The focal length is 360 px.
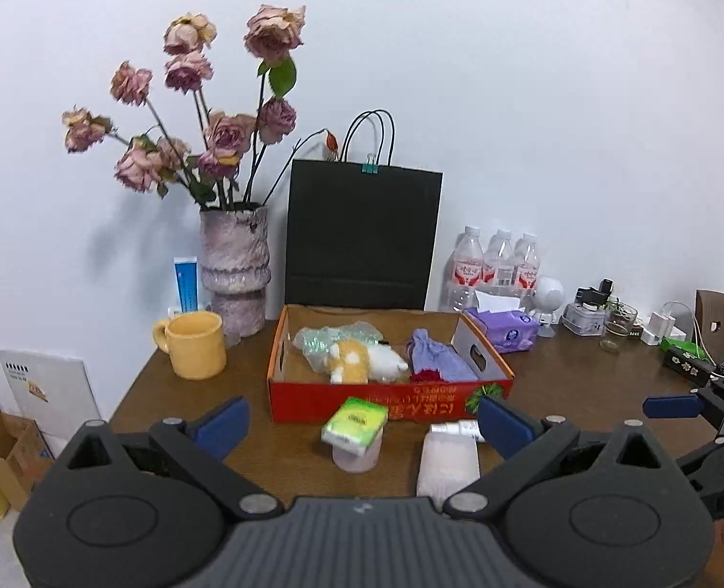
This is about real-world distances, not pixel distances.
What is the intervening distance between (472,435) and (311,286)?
1.193 ft

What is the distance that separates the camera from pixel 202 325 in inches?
22.14

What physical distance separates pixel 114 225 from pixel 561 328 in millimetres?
1106

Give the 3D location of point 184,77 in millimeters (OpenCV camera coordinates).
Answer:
(-219, -272, 346)

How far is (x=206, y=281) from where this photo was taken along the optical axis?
1.980ft

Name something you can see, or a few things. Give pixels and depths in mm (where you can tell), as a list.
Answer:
- open red cardboard box (391, 408)
- black paper bag (362, 238): 606 mm
- yellow mug (194, 345): 493 mm
- crinkly plastic bag (330, 336)

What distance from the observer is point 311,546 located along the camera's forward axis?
0.046 m

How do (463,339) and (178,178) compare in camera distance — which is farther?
(463,339)

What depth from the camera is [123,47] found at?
50.9 centimetres

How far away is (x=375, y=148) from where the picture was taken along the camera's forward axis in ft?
2.192

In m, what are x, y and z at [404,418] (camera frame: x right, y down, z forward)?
(0.056, 0.167, 0.460)

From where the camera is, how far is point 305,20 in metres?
0.555

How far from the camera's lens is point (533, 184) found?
0.721m

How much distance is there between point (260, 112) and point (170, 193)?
1.043ft

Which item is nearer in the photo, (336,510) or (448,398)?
(336,510)

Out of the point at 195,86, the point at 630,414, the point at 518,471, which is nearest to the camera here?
the point at 518,471

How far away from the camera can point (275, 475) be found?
1.179ft

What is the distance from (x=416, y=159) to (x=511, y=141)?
0.726 ft
